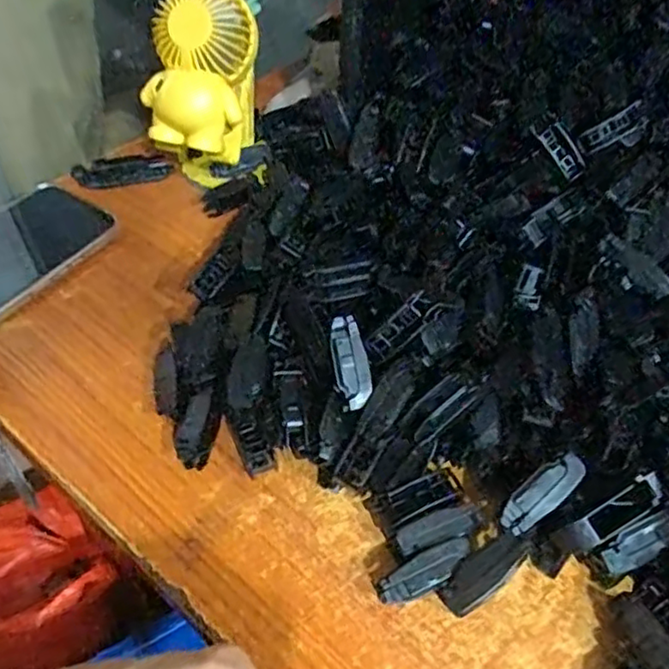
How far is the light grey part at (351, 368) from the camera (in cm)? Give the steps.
Opposite edges: (342, 316), (360, 409)
True size ~ 5.0 cm
Size in the image = sqrt((360 - 342)**2 + (409 - 316)**2) = 95 px
Focal length ~ 650 px
Distance = focal length * true size / size in the image = 650 * 5.0 / 95 = 34.2 cm
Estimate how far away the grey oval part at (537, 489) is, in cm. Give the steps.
Opposite edges: (503, 528), (580, 458)
True size ~ 5.0 cm
Size in the image = sqrt((580 - 503)**2 + (528 - 458)**2) = 104 px
Distance = focal length * true size / size in the image = 650 * 5.0 / 104 = 31.2 cm
